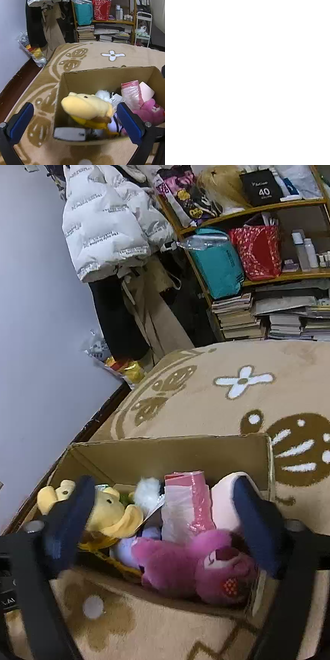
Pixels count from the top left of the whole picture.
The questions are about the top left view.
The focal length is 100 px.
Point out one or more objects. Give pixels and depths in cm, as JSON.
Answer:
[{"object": "yellow plush", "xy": [86, 106], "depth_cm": 14.3}, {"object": "pink plush", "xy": [150, 111], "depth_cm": 17.0}, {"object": "cardboard box", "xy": [109, 74], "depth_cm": 22.3}, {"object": "wooden shelf", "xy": [114, 21], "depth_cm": 90.6}, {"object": "white fluffy toy", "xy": [103, 94], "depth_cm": 24.8}]

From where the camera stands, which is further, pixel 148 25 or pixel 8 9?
pixel 148 25

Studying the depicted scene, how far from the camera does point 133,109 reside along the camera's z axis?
0.194 m

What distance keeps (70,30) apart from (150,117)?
1.173 meters

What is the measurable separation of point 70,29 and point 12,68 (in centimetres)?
81.9

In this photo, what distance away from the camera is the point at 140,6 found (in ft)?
2.309

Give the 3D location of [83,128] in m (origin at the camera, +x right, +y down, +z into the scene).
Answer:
(0.002, 0.063, 0.126)

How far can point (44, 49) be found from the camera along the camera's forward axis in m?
1.025

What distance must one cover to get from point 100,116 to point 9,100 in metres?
1.080

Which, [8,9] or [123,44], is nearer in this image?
[123,44]

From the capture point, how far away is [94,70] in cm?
21.5

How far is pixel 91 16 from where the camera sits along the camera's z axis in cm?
89.3

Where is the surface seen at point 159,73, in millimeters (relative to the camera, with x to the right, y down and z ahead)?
(193, -18, 197)

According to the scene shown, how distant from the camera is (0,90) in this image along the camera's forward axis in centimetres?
78.2

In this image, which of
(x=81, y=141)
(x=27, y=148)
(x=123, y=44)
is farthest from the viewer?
(x=123, y=44)

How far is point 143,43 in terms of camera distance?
112.4 centimetres

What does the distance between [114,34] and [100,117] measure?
1119 millimetres

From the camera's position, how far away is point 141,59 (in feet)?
1.324
